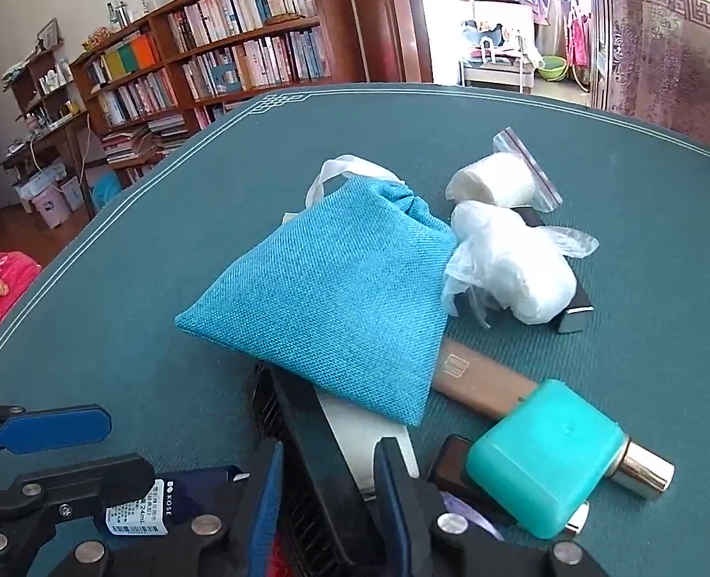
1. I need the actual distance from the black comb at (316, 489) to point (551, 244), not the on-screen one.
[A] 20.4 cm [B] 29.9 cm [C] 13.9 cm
C
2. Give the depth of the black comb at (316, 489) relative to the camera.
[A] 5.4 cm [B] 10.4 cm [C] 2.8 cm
B
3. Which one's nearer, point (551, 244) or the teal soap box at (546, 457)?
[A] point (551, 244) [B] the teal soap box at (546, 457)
B
